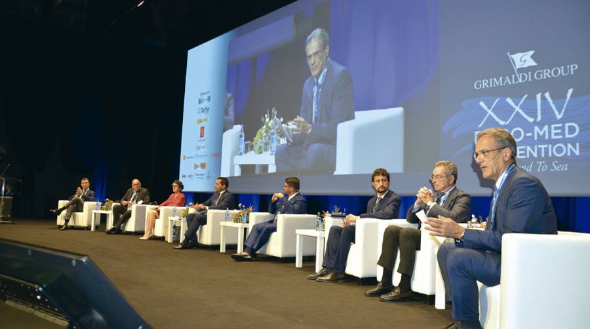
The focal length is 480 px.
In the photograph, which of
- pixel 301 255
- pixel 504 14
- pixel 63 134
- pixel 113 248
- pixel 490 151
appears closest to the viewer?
pixel 490 151

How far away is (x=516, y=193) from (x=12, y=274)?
6.37 feet

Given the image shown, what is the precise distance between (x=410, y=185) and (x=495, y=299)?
2522 millimetres

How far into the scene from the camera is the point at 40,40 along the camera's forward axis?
11305 mm

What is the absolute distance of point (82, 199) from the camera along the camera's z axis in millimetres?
9281

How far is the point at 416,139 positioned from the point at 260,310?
258cm

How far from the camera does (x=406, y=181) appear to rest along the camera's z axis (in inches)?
188

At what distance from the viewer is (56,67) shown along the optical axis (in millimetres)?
11500

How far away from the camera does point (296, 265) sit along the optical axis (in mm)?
4996

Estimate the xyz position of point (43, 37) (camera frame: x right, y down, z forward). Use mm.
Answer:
(-5914, -2984, 11336)

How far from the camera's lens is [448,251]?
2598 millimetres

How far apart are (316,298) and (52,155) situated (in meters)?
10.4

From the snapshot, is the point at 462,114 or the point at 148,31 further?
the point at 148,31

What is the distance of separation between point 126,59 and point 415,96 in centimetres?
859

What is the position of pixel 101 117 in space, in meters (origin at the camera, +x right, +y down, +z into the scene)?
(-4.67, -1.13, 11.66)

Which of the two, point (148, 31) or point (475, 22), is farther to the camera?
point (148, 31)

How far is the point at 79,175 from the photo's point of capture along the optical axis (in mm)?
12055

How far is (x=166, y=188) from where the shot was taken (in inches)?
391

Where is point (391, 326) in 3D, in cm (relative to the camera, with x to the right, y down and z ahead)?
(53, 89, 264)

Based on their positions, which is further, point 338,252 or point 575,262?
point 338,252

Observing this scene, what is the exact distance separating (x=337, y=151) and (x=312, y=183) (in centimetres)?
57

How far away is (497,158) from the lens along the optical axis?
7.69 ft

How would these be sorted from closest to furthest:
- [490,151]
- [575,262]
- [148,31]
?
[575,262] < [490,151] < [148,31]
